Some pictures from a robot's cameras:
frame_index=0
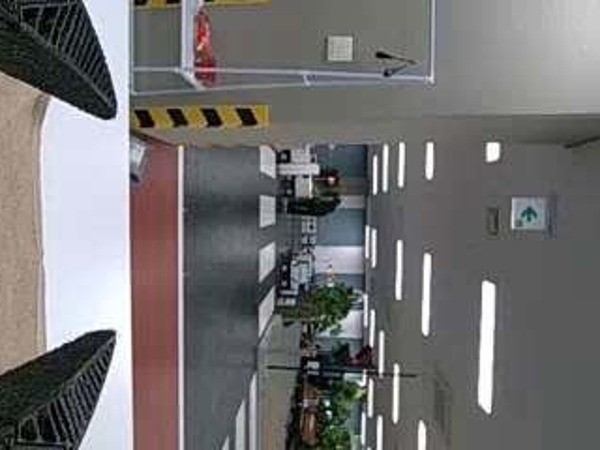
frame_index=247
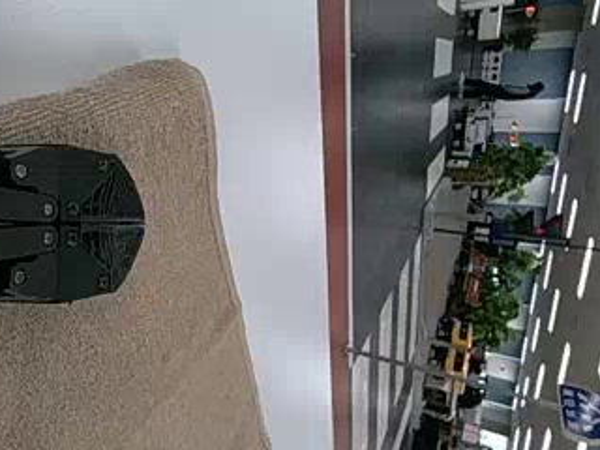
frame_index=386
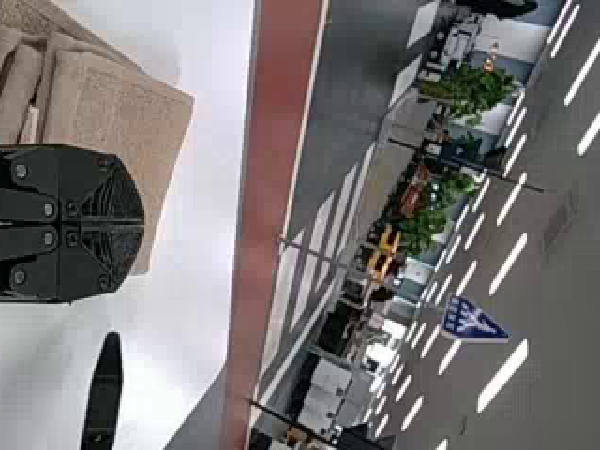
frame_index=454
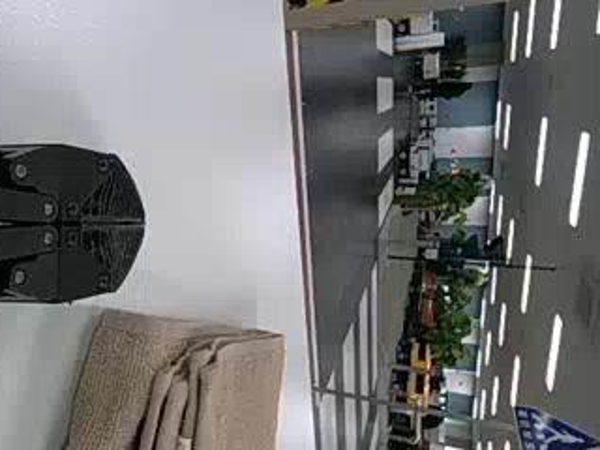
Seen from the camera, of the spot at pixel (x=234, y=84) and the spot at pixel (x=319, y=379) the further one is the spot at pixel (x=319, y=379).
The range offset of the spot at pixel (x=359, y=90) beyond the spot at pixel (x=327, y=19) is 267 centimetres.
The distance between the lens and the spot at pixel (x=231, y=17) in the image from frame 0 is 209 centimetres.
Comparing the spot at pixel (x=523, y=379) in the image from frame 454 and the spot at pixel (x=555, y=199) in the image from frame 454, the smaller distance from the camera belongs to the spot at pixel (x=555, y=199) in the image from frame 454.
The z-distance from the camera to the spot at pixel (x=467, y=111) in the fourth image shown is 1226 centimetres.
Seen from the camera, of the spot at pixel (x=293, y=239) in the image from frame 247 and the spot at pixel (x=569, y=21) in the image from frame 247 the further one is the spot at pixel (x=569, y=21) in the image from frame 247.
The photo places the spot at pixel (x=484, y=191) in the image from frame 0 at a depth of 419 centimetres.
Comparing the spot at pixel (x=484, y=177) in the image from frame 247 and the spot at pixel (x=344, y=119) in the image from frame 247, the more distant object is the spot at pixel (x=484, y=177) in the image from frame 247.
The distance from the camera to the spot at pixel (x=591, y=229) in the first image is 250 centimetres.
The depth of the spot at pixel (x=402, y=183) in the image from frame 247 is 485 centimetres.
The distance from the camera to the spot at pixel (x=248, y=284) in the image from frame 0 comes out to 596 centimetres.
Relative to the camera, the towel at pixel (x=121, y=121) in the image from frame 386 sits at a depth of 29 centimetres.
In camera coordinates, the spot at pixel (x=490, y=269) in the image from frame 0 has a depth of 402 centimetres.
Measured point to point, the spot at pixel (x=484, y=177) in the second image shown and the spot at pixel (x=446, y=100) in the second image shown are 182 centimetres apart.
